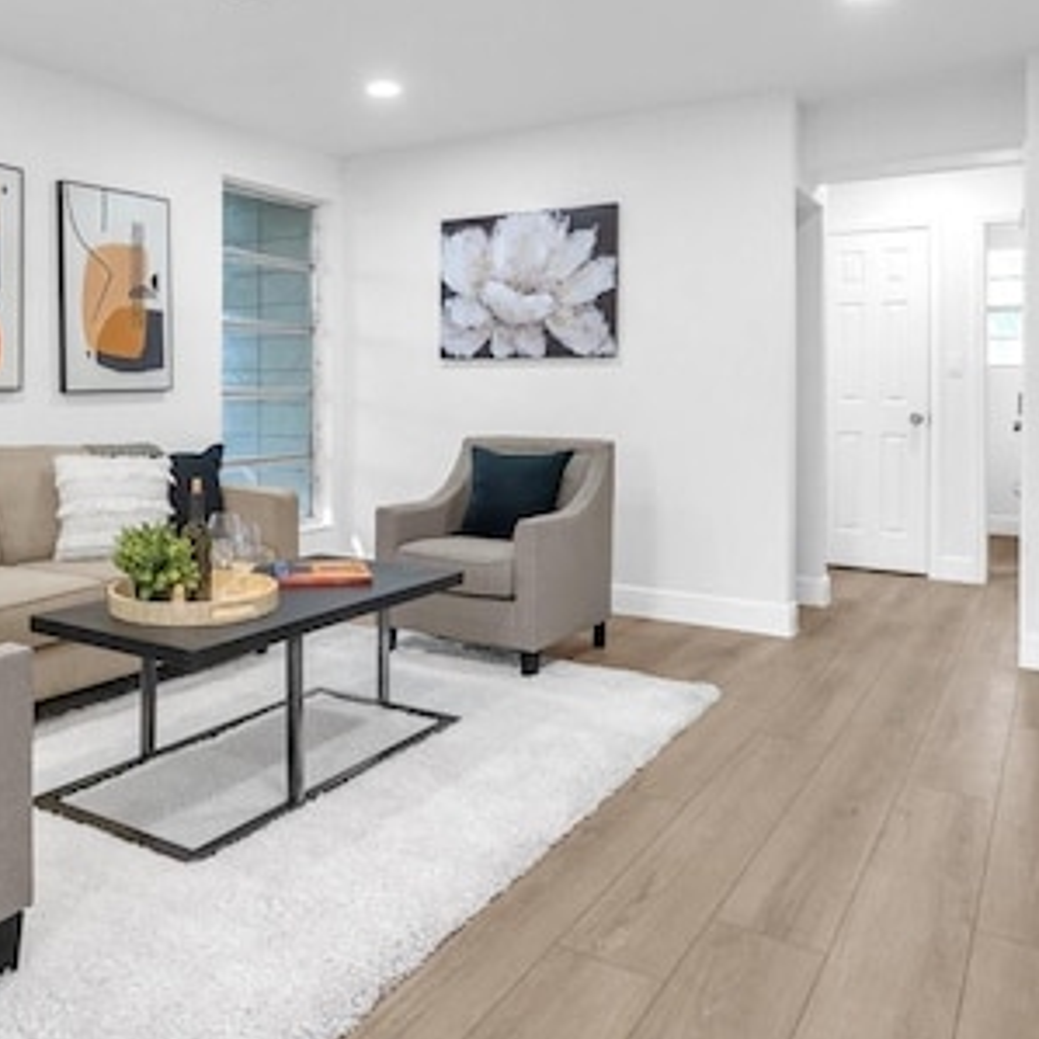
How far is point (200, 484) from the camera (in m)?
4.348
